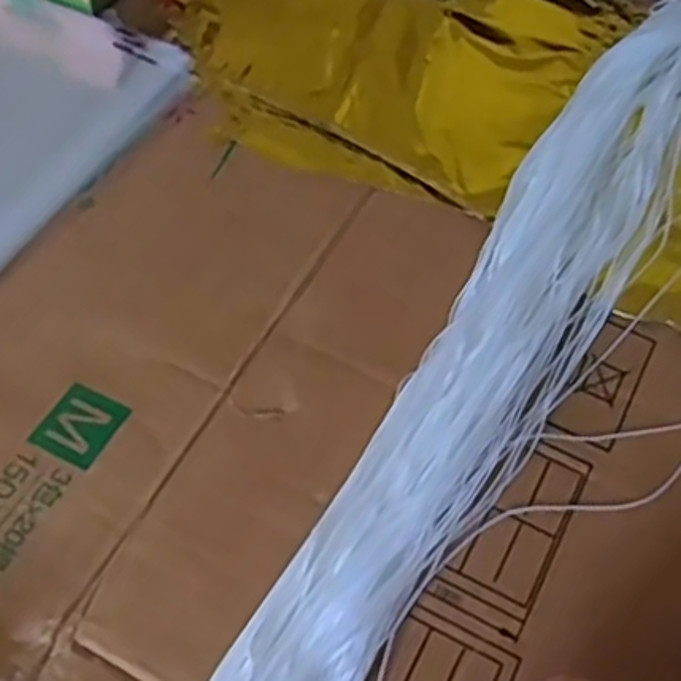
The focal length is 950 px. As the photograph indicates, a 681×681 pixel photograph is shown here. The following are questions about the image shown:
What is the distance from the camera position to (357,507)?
393 mm

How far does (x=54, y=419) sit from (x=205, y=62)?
0.237 meters

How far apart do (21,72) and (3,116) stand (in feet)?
0.184

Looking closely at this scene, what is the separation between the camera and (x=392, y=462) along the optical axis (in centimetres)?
40.3

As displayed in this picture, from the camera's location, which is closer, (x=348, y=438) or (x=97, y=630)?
(x=97, y=630)

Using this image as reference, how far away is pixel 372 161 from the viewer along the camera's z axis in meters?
0.512

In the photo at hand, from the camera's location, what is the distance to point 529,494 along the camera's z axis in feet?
1.360

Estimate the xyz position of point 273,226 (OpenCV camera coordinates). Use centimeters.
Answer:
(-3.4, -5.9, 49.2)

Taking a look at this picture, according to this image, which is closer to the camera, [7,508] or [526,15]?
[7,508]

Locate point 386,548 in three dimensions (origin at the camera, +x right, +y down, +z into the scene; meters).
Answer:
(0.019, 0.083, 0.389)

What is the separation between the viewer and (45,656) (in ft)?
1.272

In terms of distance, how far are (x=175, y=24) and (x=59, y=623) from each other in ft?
1.179

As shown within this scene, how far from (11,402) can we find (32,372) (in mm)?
17

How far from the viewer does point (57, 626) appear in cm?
39.3

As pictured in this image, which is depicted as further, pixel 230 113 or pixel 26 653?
pixel 230 113

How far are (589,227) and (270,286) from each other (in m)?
0.164

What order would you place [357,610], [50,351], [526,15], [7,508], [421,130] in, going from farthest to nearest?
[526,15], [421,130], [50,351], [7,508], [357,610]

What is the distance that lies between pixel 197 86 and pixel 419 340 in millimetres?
215

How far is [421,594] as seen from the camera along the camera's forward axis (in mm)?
394

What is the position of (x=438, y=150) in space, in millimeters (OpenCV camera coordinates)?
(55, -106, 518)

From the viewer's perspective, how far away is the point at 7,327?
1.550 feet

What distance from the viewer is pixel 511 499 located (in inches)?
16.32

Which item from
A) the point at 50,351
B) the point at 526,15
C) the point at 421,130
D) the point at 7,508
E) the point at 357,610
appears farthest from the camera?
the point at 526,15
